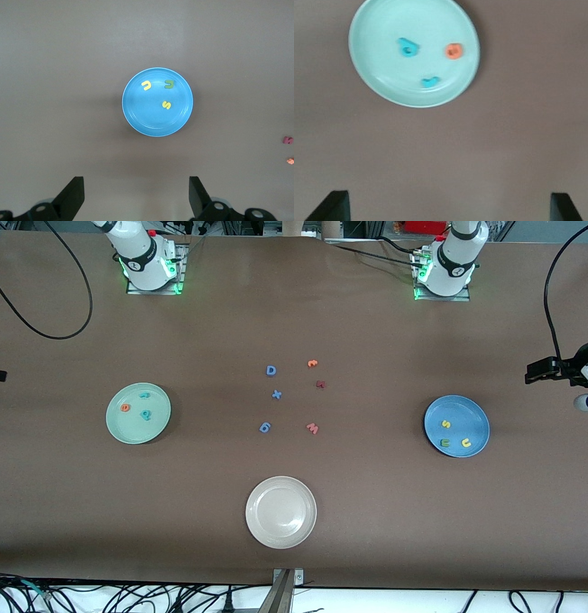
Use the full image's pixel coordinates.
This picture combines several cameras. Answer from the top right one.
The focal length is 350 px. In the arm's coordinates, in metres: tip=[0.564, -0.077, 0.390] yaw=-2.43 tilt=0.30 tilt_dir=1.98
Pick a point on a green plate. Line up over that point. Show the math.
Green plate: pixel (386, 23)
Spot straight below the gripper: (490, 11)
Gap right in the picture ≈ -0.160 m
Gap up in the picture ≈ -0.018 m
Picture right, in the arm's axes = (cos(yaw), sin(yaw)) = (cos(-2.43), sin(-2.43)) = (-0.757, -0.653)
Picture up, in the arm's axes = (-sin(yaw), cos(yaw)) = (0.653, -0.757)
Move = gap right · picture right + gap up · picture up = -0.160 · (-0.757, -0.653) + (-0.018) · (0.653, -0.757) = (0.109, 0.118) m
Target = tip + move = (0.564, -0.077) + (0.109, 0.118) = (0.673, 0.041) m
Length of the move = √(0.109² + 0.118²) = 0.161 m
Lined up to begin with (within 0.02 m)? 0.161 ≥ 0.02, so no
